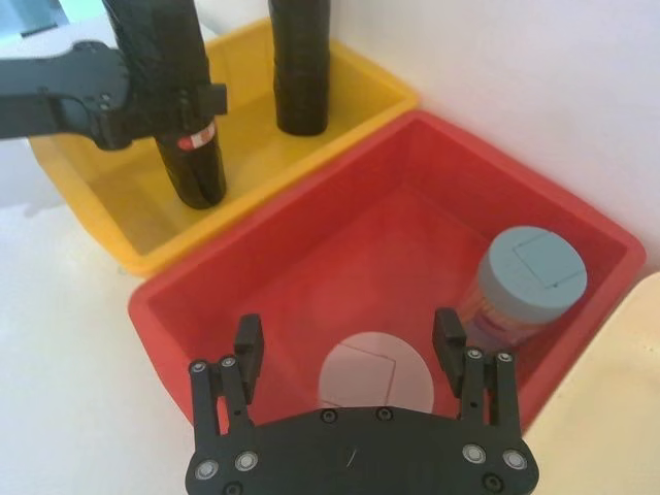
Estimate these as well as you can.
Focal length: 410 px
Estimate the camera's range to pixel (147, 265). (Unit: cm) 21.6 centimetres.
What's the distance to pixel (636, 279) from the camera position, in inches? 9.8 inches.
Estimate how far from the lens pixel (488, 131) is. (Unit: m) 0.285 metres.
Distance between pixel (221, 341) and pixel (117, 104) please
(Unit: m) 0.152 metres.
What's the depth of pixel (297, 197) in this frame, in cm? 24.8 centimetres.
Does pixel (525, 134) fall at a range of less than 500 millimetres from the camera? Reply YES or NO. YES.
